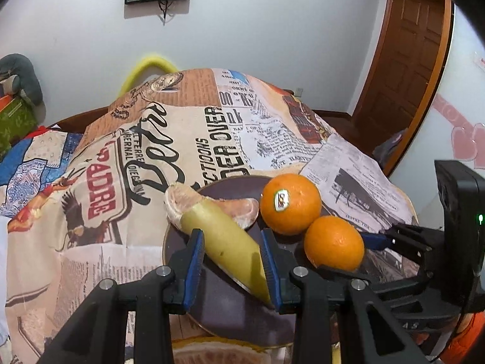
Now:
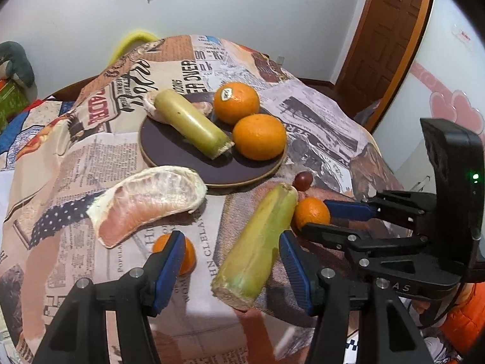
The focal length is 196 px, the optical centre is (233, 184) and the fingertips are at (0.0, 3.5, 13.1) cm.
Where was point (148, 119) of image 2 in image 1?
[173, 228]
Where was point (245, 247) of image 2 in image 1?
out of view
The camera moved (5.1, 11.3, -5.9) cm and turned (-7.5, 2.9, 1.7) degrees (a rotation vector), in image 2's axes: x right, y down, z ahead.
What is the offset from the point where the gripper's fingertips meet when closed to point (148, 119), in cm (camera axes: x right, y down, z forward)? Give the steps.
Match in image 1: (173, 228)
Lens distortion: too large to triangulate
Depth ≈ 24.4 cm
Right of the camera ≈ -11.9 cm
Down from the camera ≈ -9.1 cm
Offset = (right, down, depth) - fingertips = (-11.9, -9.1, 24.4) - (0.0, 3.5, 13.1) = (-11.9, -12.6, 11.3) cm
Between the fingers? no
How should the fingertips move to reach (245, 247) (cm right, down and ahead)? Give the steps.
Match in image 1: out of view, so can't triangulate
Depth ≈ 13.6 cm
Right of the camera = (x - centre x) * depth / focal length = (245 - 233) * 13.6 / 196 = 0.8 cm
Down from the camera = (y - centre y) * depth / focal length = (247 - 184) * 13.6 / 196 = 4.4 cm
Offset = (right, down, depth) - fingertips = (0.8, 4.4, 13.6) - (0.0, 3.5, 13.1) = (0.8, 0.9, 0.5) cm
Between the fingers? maybe
